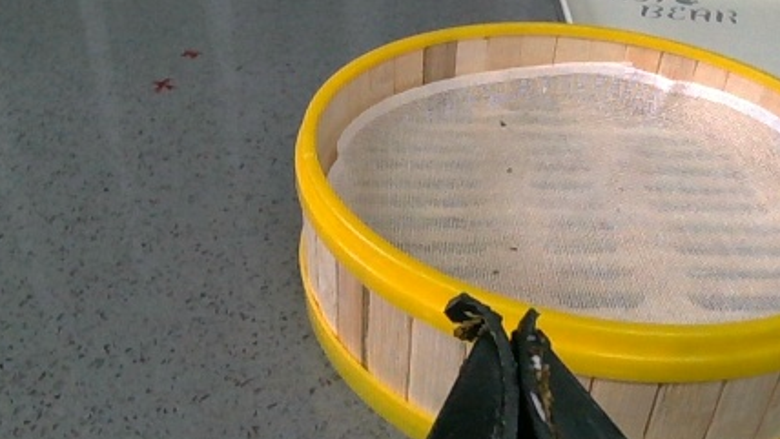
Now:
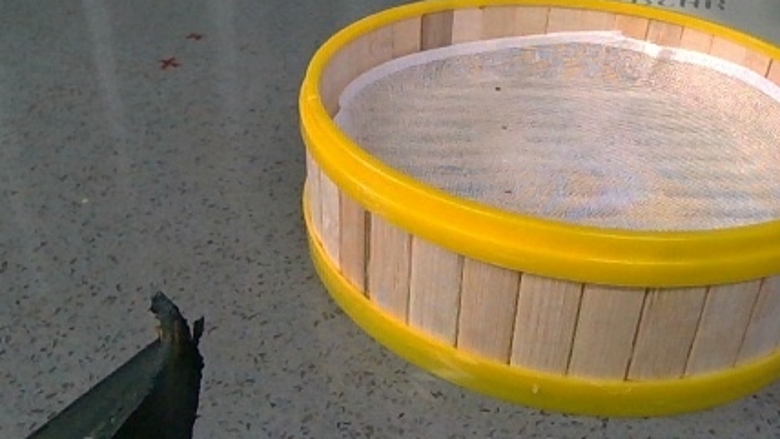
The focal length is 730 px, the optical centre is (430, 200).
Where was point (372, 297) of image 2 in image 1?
[371, 370]
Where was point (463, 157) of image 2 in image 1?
[467, 206]
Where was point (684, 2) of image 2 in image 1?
[695, 15]
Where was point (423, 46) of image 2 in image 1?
[426, 79]
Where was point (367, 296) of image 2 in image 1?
[365, 367]
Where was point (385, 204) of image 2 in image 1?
[382, 284]
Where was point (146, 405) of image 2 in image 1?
on the gripper
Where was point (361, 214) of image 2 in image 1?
[359, 287]
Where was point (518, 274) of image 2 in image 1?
hidden
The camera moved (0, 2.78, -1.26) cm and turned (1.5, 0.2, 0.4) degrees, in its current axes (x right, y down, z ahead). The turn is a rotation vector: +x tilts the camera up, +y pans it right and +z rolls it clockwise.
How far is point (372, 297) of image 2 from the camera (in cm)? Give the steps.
Same point in image 1: (371, 370)
Lens distortion: small
With the camera's turn undone = (371, 370) rotated by (-1.5, -0.2, -0.4) degrees = (369, 391)
Parallax in y = 391 - 297 = 94 px
Pixels from centre = 391 - 200 = 191 px
Depth = (focal length · move down - pixels from centre · move ahead) / parallax = (730 · 2.78 - 191 · (-1.26)) / 94 = (2029.4 - (-240.66)) / 94 = 2270.06 / 94 = 24.1 cm
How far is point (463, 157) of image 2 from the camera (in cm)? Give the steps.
Same point in image 1: (467, 206)
Lens distortion: small
With the camera's turn undone = (467, 206) rotated by (-1.5, -0.2, -0.4) degrees = (465, 225)
Parallax in y = 225 - 157 = 68 px
Pixels from centre = 225 - 200 = 25 px
Depth = (focal length · move down - pixels from centre · move ahead) / parallax = (730 · 2.78 - 25 · (-1.26)) / 68 = (2029.4 - (-31.5)) / 68 = 2060.9 / 68 = 30.3 cm
